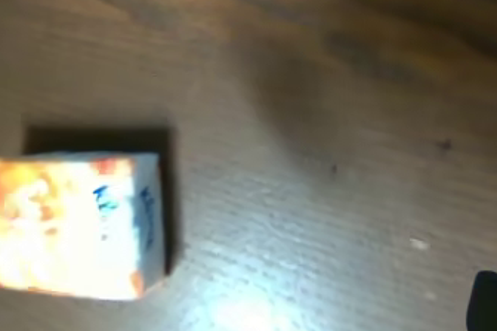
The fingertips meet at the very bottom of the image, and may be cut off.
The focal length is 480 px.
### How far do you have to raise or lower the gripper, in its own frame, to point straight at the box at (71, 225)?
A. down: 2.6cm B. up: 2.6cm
A

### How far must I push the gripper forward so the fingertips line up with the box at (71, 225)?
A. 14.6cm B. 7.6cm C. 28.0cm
B

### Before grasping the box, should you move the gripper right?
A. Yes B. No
B

